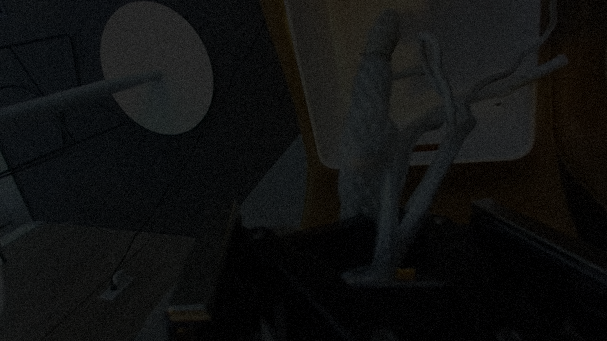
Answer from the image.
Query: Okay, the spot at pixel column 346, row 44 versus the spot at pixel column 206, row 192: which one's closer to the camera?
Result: the spot at pixel column 346, row 44
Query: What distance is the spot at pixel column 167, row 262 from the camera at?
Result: 6.1ft
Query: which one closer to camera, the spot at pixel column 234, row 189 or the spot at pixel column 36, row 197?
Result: the spot at pixel column 234, row 189
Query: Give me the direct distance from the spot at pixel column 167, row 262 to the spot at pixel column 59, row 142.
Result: 3.1ft
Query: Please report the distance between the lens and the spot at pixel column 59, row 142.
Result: 6.5ft
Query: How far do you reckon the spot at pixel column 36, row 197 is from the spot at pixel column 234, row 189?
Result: 4.9ft
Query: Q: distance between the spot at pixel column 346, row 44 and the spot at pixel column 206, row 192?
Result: 4.5ft
